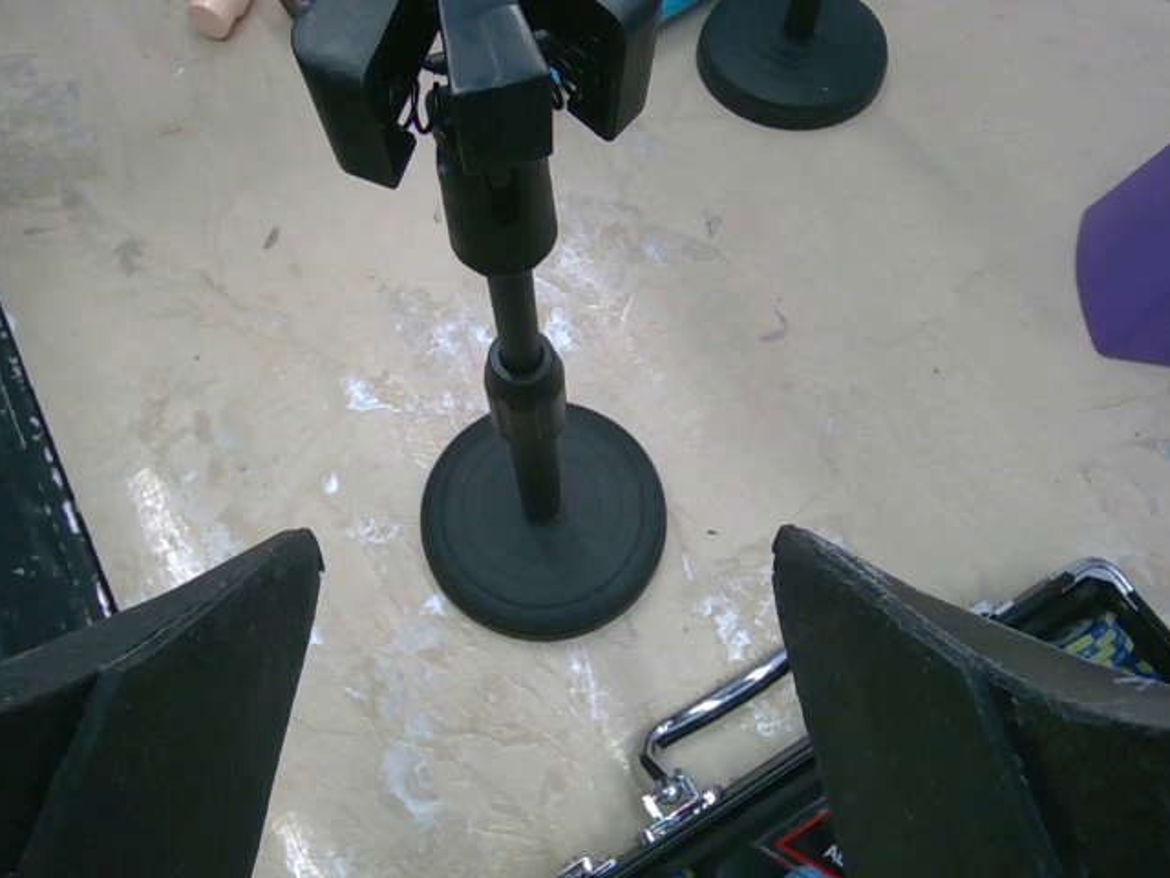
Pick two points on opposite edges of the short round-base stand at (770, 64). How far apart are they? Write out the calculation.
Actual size: about 10.5 cm
Opposite edges: (699, 64), (885, 64)
Apparent size = 885 - 699 = 186 px
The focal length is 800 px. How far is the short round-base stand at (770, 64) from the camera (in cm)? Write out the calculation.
Distance = focal length * actual size / apparent size = 800 * 10.5 / 186 = 45.2 cm
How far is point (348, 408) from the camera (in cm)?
38.8
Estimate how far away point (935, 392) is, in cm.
38.3
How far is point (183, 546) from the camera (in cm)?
36.3
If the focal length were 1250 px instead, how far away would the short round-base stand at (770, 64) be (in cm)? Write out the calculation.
Distance = focal length * actual size / apparent size = 1250 * 10.5 / 186 = 70.6 cm
